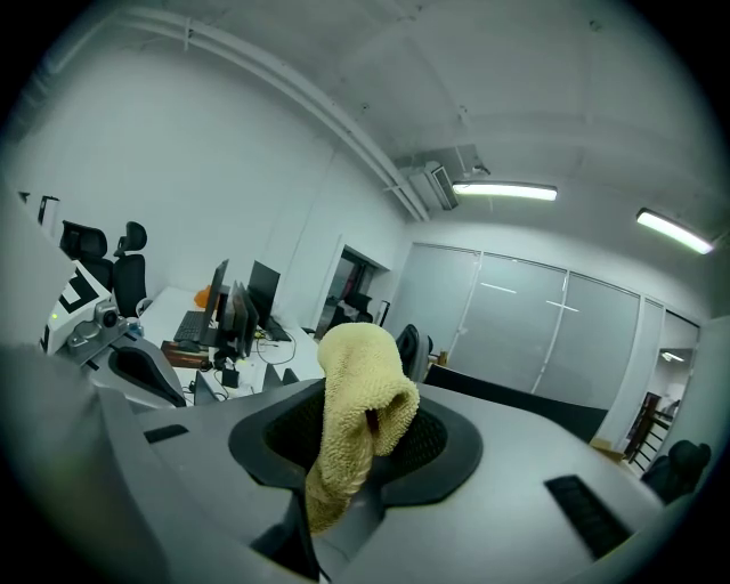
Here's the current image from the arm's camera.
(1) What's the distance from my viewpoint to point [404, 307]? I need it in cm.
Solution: 282.3 centimetres
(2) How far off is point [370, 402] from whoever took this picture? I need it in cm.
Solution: 7.4 centimetres
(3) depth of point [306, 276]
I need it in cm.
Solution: 201.8 centimetres
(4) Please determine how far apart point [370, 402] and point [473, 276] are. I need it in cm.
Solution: 264.3 centimetres
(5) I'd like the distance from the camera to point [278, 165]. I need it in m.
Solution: 1.413 metres
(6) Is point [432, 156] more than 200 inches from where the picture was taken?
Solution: Nope
